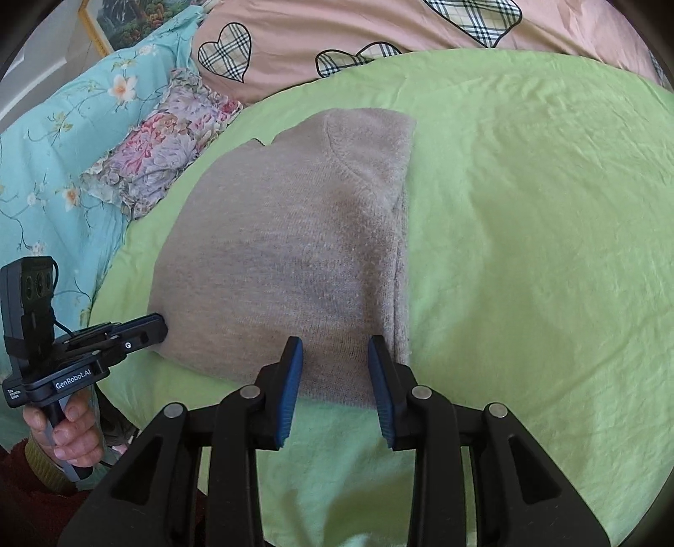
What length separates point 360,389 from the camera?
10.8cm

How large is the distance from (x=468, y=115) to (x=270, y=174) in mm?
264

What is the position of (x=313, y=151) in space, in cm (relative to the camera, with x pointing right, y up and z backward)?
(-1.7, 10.5, -19.8)

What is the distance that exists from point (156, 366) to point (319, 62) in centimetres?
65.1

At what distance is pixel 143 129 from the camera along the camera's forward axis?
44.3cm

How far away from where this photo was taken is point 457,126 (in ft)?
0.80

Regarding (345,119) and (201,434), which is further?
(345,119)

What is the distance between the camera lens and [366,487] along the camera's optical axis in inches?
3.66

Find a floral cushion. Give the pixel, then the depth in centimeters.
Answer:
(168, 142), 49.6 centimeters

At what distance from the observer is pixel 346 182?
149 millimetres

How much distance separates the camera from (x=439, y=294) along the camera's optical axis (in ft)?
0.47

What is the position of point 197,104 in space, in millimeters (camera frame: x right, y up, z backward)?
(-391, 494, -540)

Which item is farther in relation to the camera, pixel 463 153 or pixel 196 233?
pixel 463 153

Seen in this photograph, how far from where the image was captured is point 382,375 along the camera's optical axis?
8.7cm

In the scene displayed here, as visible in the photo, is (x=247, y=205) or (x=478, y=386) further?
(x=247, y=205)

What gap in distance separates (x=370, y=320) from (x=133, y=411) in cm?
27.4

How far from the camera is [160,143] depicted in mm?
479

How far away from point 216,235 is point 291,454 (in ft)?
0.49
